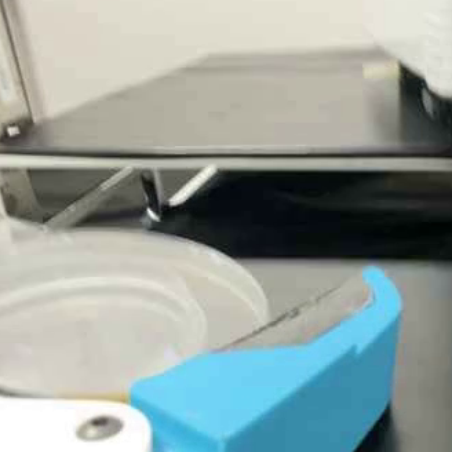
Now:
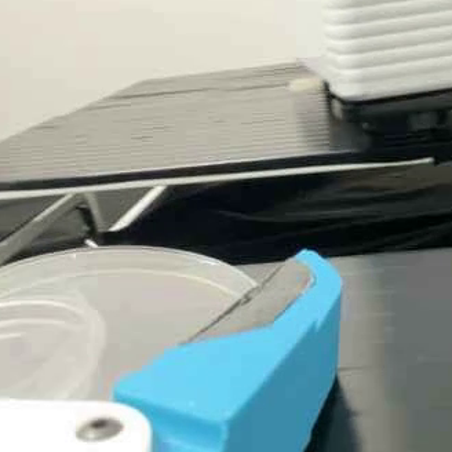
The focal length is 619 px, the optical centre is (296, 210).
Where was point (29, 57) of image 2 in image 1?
[102, 22]
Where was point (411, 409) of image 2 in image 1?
out of view
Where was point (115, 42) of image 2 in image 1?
[186, 13]
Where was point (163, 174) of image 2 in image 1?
[240, 155]
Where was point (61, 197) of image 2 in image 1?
[127, 166]
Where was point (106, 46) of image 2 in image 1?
[178, 16]
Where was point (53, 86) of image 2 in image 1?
[122, 52]
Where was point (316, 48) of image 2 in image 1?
[407, 39]
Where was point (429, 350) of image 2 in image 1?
out of view
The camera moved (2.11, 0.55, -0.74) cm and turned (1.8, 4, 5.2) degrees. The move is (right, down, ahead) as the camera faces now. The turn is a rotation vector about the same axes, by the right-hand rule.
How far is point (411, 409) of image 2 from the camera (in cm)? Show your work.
Same point in image 1: out of view, so can't triangulate
Estimated depth: about 15.5 cm
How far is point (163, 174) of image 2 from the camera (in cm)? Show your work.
Same point in image 1: (240, 155)
Lens distortion: small
With the camera's turn undone = (240, 155) rotated by (-1.8, -4, -5.2) degrees = (192, 181)
Shift in x = 192 - 163 = 29 px
Pixels from centre = 192 - 296 = -104 px
Depth = (focal length * move right - pixels from centre * move ahead) / shift = (619 * 2.11 - (-104) * (-0.74)) / 29 = (1306.09 - 76.96) / 29 = 1229.13 / 29 = 42.4 cm
